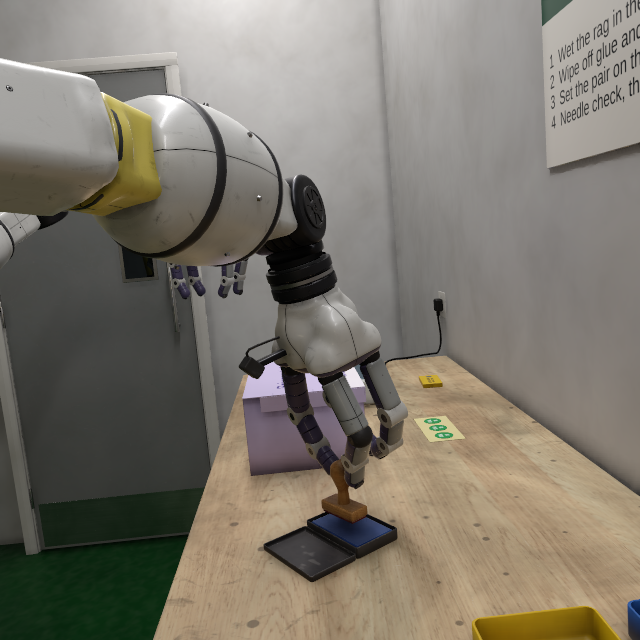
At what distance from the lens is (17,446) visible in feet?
8.400

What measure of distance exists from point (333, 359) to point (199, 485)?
2.136 metres

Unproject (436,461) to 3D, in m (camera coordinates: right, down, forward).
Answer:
(0.204, 0.248, 1.044)

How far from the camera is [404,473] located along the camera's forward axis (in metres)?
1.004

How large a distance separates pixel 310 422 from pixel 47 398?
6.845 ft

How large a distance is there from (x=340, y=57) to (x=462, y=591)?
2348 millimetres

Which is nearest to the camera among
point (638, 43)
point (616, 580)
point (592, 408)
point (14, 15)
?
point (616, 580)

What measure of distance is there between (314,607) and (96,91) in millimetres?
557

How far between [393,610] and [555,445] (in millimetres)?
555

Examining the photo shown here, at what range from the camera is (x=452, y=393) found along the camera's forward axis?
1.462 m

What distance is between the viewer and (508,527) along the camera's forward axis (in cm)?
79.7

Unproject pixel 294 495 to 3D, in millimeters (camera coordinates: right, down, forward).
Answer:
(-41, 281, 955)

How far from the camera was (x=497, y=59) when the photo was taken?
4.110 feet

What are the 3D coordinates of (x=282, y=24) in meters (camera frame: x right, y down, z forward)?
(-0.158, -1.242, 2.506)

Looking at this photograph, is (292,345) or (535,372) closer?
(292,345)

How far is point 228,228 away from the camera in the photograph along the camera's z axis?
522 mm

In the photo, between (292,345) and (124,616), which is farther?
(124,616)

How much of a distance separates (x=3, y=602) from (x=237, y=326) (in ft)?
4.578

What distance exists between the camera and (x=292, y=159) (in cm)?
258.0

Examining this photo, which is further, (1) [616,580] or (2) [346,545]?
(2) [346,545]

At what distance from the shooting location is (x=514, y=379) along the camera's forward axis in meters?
1.327

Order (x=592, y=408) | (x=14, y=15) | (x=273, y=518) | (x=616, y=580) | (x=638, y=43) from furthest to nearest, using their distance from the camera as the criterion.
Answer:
1. (x=14, y=15)
2. (x=592, y=408)
3. (x=273, y=518)
4. (x=638, y=43)
5. (x=616, y=580)

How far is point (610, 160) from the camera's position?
0.858 metres
